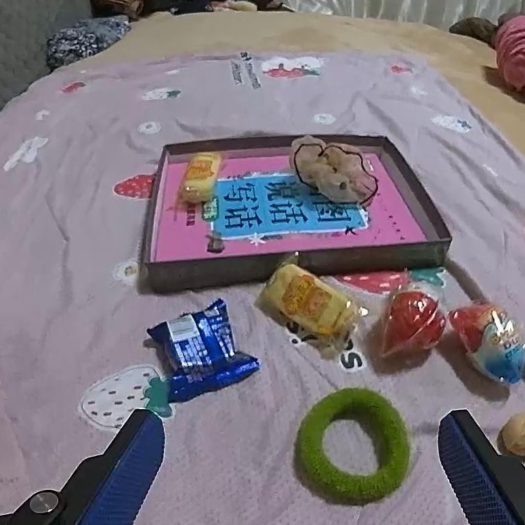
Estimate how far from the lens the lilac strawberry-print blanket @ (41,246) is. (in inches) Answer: 15.7
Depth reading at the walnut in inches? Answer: 10.5
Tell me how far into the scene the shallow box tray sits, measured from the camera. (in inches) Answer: 17.6
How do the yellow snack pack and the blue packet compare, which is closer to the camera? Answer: blue packet
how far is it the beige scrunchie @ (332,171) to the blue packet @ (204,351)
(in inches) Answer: 10.4
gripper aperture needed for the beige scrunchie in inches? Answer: 4.2
